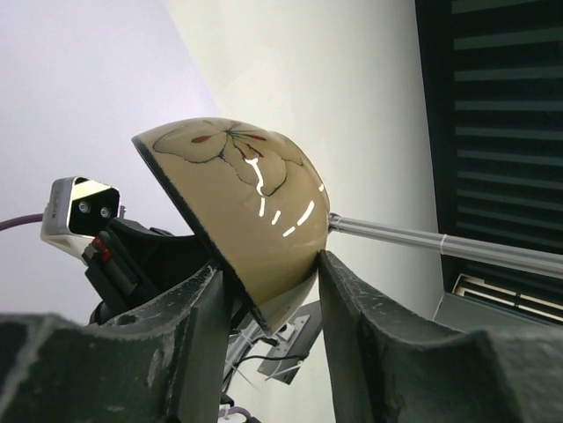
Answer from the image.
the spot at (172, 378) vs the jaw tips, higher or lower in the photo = lower
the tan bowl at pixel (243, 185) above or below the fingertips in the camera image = above
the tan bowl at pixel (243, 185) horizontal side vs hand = left
